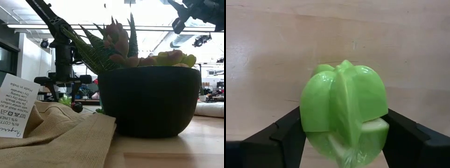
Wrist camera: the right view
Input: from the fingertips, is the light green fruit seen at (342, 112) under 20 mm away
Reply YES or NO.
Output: NO
